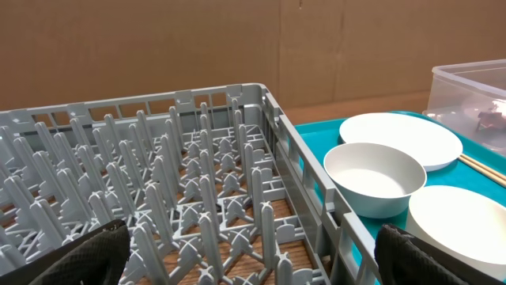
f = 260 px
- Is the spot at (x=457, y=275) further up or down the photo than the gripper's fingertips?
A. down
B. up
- A
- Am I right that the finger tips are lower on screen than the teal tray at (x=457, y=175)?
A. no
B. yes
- B
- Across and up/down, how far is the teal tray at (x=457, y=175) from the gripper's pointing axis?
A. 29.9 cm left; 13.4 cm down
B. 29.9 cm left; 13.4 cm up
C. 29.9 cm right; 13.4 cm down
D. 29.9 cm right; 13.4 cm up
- C
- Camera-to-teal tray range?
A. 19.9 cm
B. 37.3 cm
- B
